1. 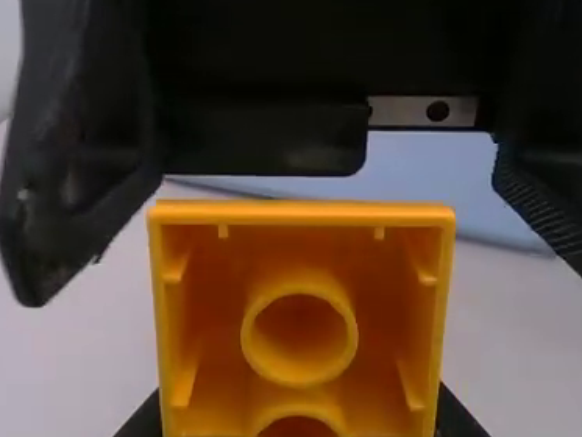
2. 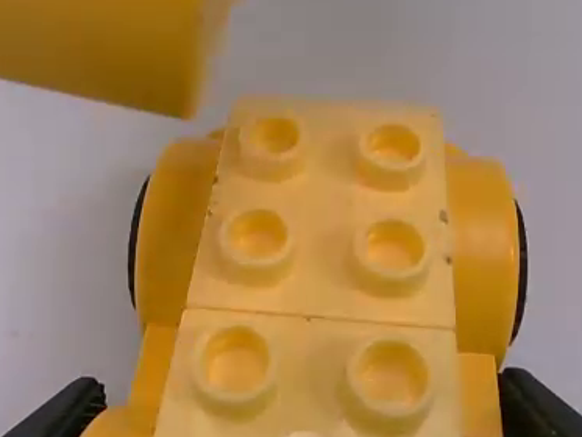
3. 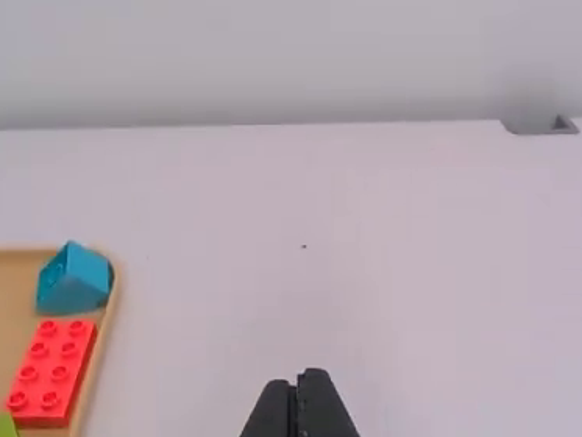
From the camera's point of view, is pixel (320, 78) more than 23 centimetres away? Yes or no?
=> yes
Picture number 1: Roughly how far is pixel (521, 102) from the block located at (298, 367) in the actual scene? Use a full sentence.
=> Measured point to point, pixel (521, 102) and the block located at (298, 367) are 8.4 centimetres apart.
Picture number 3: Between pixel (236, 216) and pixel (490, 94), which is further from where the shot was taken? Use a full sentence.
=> Of pixel (490, 94) and pixel (236, 216), the more remote from the camera is pixel (490, 94).
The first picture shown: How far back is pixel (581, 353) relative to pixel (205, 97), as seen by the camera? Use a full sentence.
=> Compared with pixel (205, 97), pixel (581, 353) is farther from the lens by 27.3 centimetres.
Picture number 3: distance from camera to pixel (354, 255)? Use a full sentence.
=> The estimated depth of pixel (354, 255) from the camera is 41.1 centimetres.
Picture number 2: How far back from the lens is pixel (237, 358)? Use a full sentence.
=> From the lens, pixel (237, 358) is about 7.0 centimetres away.
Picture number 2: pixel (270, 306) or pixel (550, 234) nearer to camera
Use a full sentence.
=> Between pixel (270, 306) and pixel (550, 234), the one closer to the camera is pixel (270, 306).
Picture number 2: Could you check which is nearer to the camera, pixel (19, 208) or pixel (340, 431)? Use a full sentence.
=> Of pixel (19, 208) and pixel (340, 431), the one in front from the camera's view is pixel (340, 431).
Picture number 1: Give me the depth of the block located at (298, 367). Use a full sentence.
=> In camera coordinates, the block located at (298, 367) has a depth of 7.0 centimetres.
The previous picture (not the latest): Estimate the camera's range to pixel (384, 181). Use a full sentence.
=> The estimated depth of pixel (384, 181) from the camera is 8.2 centimetres.
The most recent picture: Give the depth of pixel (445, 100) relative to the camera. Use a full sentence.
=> Pixel (445, 100) is at a depth of 58.7 centimetres.
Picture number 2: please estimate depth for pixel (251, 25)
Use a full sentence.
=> Pixel (251, 25) is at a depth of 16.4 centimetres.
